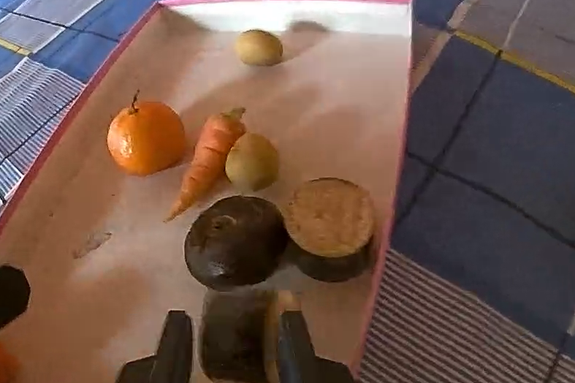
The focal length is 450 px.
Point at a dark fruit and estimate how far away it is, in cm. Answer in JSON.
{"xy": [237, 243], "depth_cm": 17.3}
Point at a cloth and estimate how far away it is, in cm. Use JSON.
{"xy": [565, 101], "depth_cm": 20.5}
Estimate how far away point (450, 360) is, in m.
0.15
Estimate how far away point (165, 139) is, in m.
0.22
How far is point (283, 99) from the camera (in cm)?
24.9
